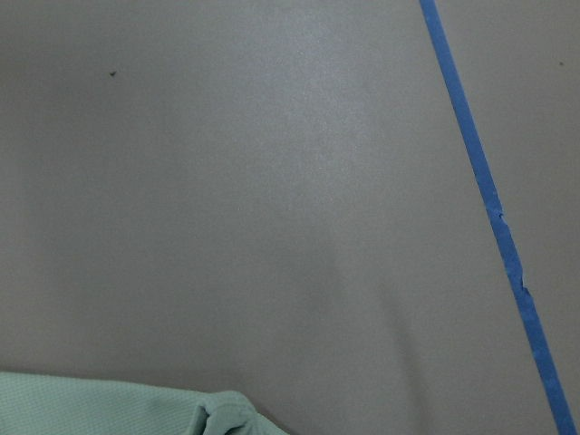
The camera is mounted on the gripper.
1. Need to know the nearer one: the spot at pixel (x=428, y=391) or the spot at pixel (x=512, y=93).
The spot at pixel (x=428, y=391)
2. Where along the depth axis is the spot at pixel (x=125, y=193), counting from the camera? A rough figure will do.
26 centimetres
3. Estimate how far from the lens the spot at pixel (x=14, y=91) is. A rough figure will do.
27 centimetres
